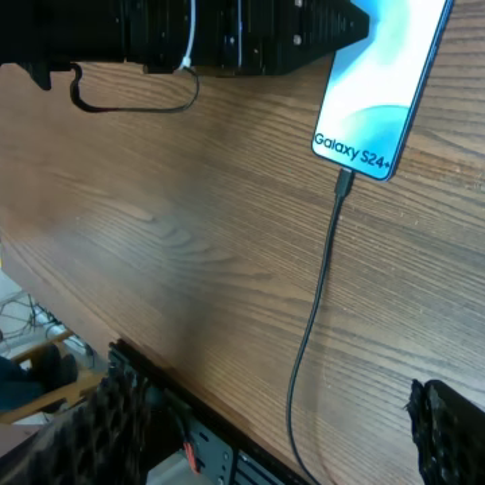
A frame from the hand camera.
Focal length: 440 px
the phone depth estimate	315 millimetres
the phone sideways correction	right 67 millimetres
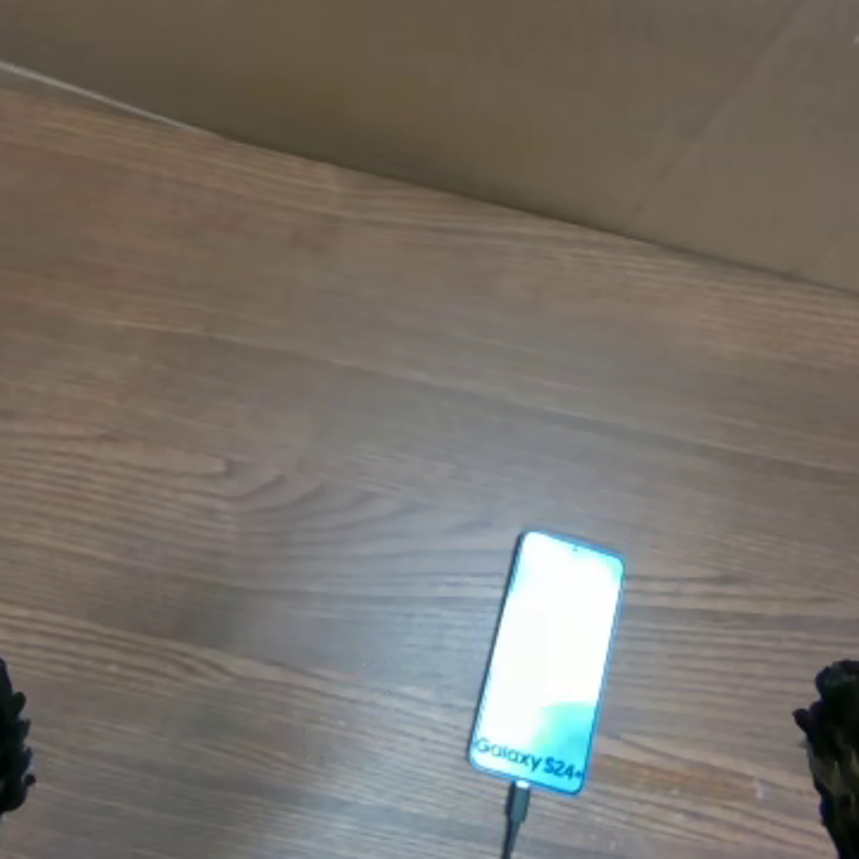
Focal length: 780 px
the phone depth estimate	506 millimetres
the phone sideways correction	right 97 millimetres
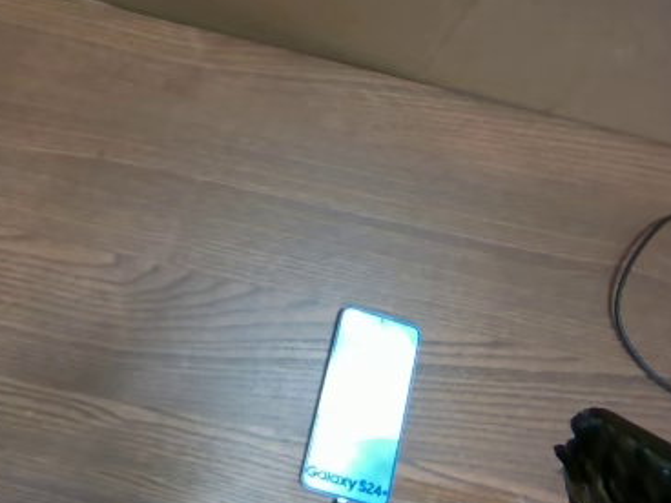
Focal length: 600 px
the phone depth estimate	503 millimetres
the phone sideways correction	right 89 millimetres
